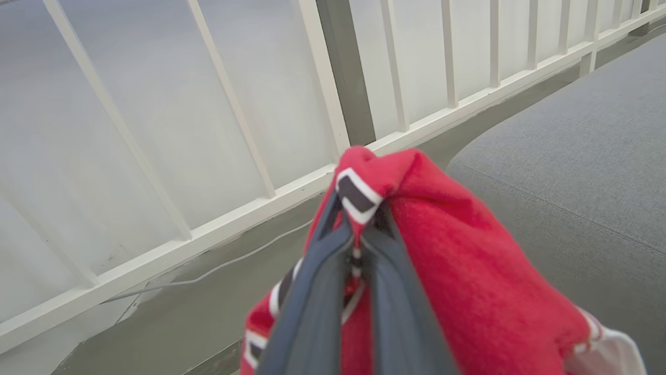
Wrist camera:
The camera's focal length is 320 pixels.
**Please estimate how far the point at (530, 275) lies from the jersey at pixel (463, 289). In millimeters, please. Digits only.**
20

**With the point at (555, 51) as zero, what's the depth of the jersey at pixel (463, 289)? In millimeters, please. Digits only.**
-1074

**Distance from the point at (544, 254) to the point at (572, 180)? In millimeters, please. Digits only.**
116

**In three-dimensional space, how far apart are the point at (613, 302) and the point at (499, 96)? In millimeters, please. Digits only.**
758

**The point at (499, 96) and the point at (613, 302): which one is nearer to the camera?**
point at (613, 302)

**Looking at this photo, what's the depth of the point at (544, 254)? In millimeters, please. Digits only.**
461

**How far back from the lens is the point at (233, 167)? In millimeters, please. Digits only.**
945

